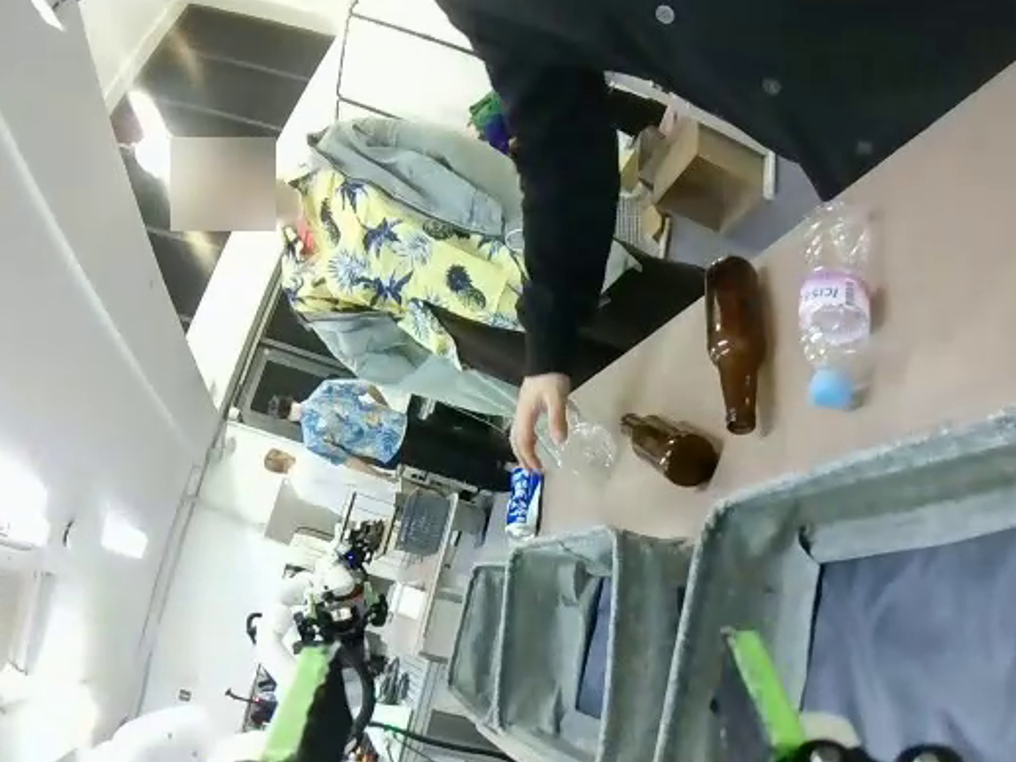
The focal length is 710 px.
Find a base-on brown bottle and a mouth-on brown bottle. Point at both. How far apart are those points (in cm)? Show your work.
Base-on brown bottle: at (684, 457), depth: about 65.3 cm
Mouth-on brown bottle: at (733, 285), depth: about 64.3 cm
Gap across the image: about 17.2 cm
Depth gap = 65.3 - 64.3 = 1.0 cm
Total distance = sqrt(gap across the image^2 + depth gap^2) = sqrt(17.2^2 + 1.0^2) = 17.2 cm
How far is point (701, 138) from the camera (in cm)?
244.9
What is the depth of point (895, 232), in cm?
47.3
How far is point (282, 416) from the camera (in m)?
5.115
